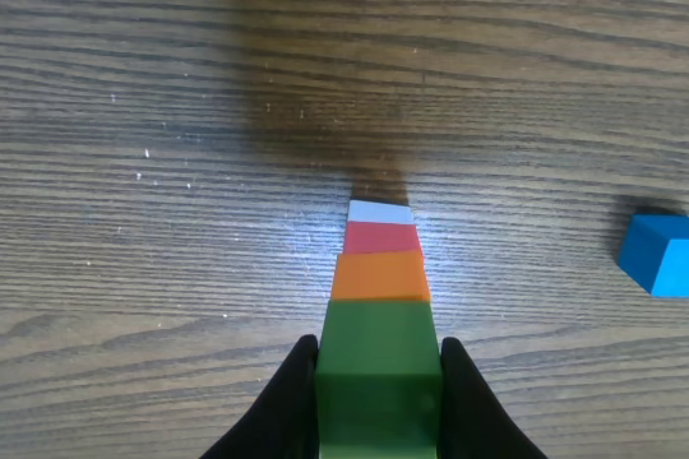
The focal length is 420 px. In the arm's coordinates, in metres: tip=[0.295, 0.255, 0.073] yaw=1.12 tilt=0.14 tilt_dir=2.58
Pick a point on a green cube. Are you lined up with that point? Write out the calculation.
Green cube: pixel (379, 380)
Where the gripper would land: (374, 362)
Error right in the image ~ 0.001 m
Error up in the image ~ 0.007 m, ignoring height (the point only appears below the landing spot because of the viewpoint)
Image right, in the arm's axes = (cos(yaw), sin(yaw)) = (cos(1.12), sin(1.12)) = (0.436, 0.900)
Image up, in the arm's axes = (-sin(yaw), cos(yaw)) = (-0.900, 0.436)
Move = error right * image right + error up * image up = 0.001 * (0.436, 0.900) + 0.007 * (-0.900, 0.436) = (-0.006, 0.004) m
New position = tip + move = (0.295, 0.255) + (-0.006, 0.004) = (0.289, 0.259) m
Distance to move = sqrt((-0.006)**2 + 0.004**2) = 0.007 m
Lined up (within 0.02 m)? 0.007 < 0.02, so yes
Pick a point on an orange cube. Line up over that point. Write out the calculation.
Orange cube: pixel (377, 276)
Where the gripper would land: (374, 362)
Error right in the image ~ 0.001 m
Error up in the image ~ 0.013 m
Image right, in the arm's axes = (cos(yaw), sin(yaw)) = (cos(1.12), sin(1.12)) = (0.436, 0.900)
Image up, in the arm's axes = (-sin(yaw), cos(yaw)) = (-0.900, 0.436)
Move = error right * image right + error up * image up = 0.001 * (0.436, 0.900) + 0.013 * (-0.900, 0.436) = (-0.011, 0.007) m
New position = tip + move = (0.295, 0.255) + (-0.011, 0.007) = (0.284, 0.262) m
Distance to move = sqrt((-0.011)**2 + 0.007**2) = 0.013 m
Lined up before the move (within 0.02 m)? 0.013 < 0.02, so yes
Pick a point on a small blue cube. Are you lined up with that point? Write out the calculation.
Small blue cube: pixel (674, 255)
Where the gripper would land: (374, 362)
Error right in the image ~ 0.117 m
Error up in the image ~ 0.001 m
Image right, in the arm's axes = (cos(yaw), sin(yaw)) = (cos(1.12), sin(1.12)) = (0.436, 0.900)
Image up, in the arm's axes = (-sin(yaw), cos(yaw)) = (-0.900, 0.436)
Move = error right * image right + error up * image up = 0.117 * (0.436, 0.900) + 0.001 * (-0.900, 0.436) = (0.050, 0.106) m
New position = tip + move = (0.295, 0.255) + (0.050, 0.106) = (0.345, 0.361) m
Distance to move = sqrt(0.050**2 + 0.106**2) = 0.117 m
Lined up (within 0.02 m)? 0.117 >= 0.02, so no
